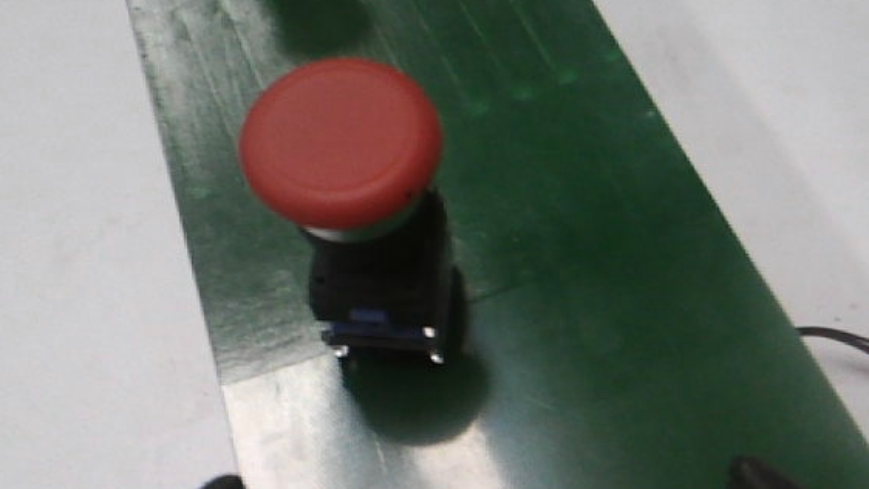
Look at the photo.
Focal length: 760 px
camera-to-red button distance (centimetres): 13.3
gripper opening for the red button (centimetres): 3.5
